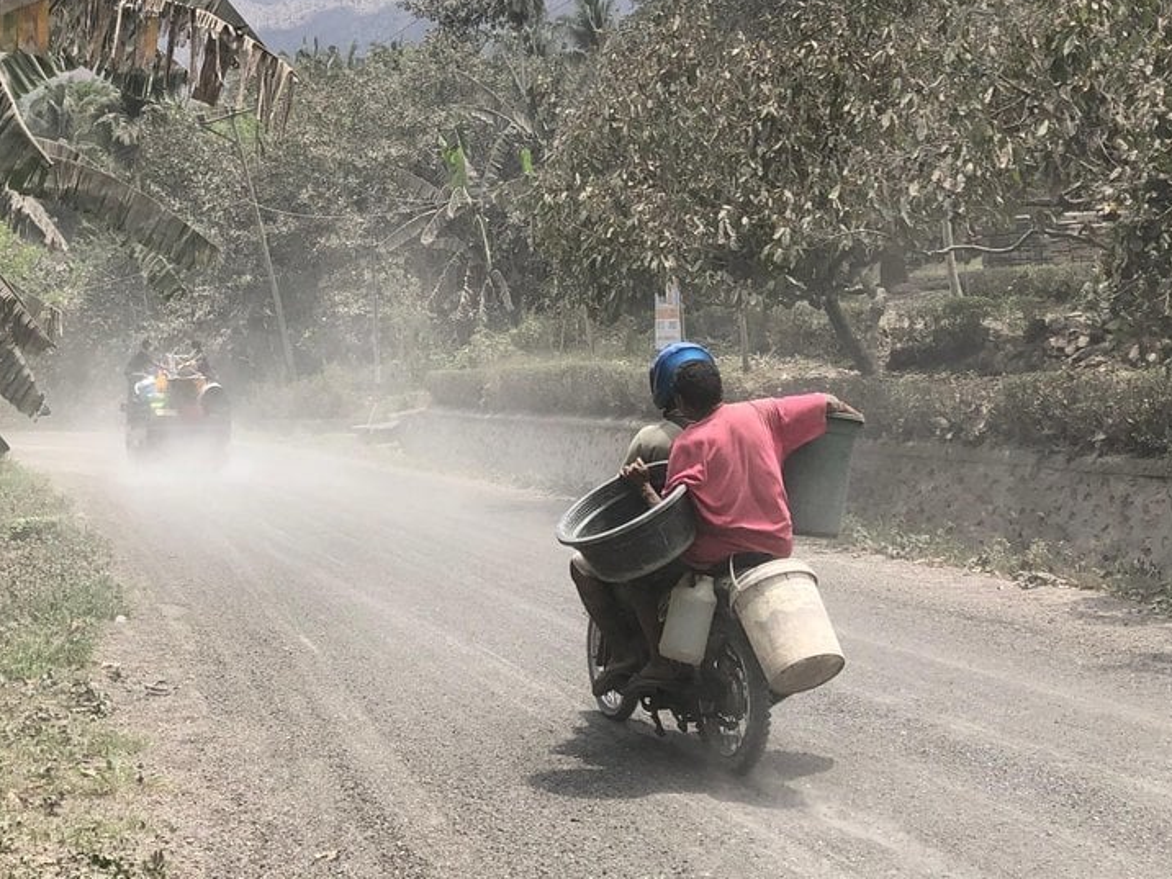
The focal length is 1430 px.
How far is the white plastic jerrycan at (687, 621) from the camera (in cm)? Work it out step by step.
Opposite edges: (698, 575), (677, 663)
Actual size ~ 38.7 cm
Size in the image = sqrt((698 - 677)**2 + (663 - 575)**2) = 90 px
Depth = focal length * actual size / size in the image = 1430 * 38.7 / 90 = 614.9 cm
